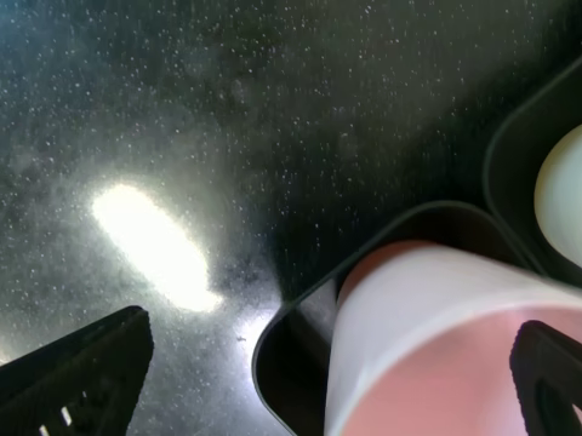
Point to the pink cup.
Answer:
[478,339]

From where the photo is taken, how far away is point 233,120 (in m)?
0.159

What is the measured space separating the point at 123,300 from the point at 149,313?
12 mm

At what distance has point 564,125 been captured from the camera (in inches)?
6.04

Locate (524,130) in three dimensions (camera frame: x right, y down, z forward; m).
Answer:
(0.095, -0.036, 0.154)

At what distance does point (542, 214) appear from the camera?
0.149 m

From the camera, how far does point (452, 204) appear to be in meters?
0.158

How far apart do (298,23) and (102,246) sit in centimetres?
11.9

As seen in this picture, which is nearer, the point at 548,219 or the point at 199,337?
the point at 548,219

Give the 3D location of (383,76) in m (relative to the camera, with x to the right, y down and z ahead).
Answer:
(0.038, -0.057, 0.157)

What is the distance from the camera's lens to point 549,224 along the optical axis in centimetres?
14.4

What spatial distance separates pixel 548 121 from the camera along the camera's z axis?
153mm

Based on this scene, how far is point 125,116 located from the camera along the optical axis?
0.515ft

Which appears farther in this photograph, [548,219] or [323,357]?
[323,357]

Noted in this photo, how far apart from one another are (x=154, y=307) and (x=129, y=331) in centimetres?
7.8

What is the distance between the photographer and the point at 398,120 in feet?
0.520

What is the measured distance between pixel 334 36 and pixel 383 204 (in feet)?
0.230
